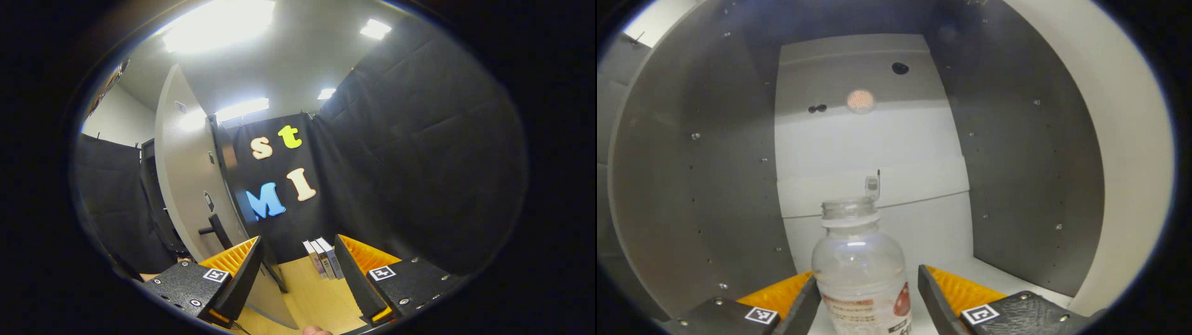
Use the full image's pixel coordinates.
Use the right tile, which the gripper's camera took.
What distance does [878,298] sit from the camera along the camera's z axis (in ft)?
0.361

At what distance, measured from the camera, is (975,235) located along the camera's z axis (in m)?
0.395

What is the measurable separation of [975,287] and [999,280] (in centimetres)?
24.7

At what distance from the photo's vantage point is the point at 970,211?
0.419m

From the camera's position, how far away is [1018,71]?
0.206 m

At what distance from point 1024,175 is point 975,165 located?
13.3cm

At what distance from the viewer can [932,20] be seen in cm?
36.9

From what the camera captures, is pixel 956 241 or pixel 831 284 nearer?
pixel 831 284

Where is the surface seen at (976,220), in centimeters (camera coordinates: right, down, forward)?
(17.6, 12.6, 39.0)

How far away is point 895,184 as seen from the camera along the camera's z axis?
16.06 inches

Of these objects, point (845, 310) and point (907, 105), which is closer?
point (845, 310)

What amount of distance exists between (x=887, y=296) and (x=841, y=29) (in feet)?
1.905

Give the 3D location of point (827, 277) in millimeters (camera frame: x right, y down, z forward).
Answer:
(-42, 83, 110)

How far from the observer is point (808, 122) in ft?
1.302

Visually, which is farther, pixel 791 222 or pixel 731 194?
pixel 791 222

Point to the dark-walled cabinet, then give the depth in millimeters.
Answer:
(721,143), 183 millimeters

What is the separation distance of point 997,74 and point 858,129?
294 millimetres

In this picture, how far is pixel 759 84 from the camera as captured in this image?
0.962ft
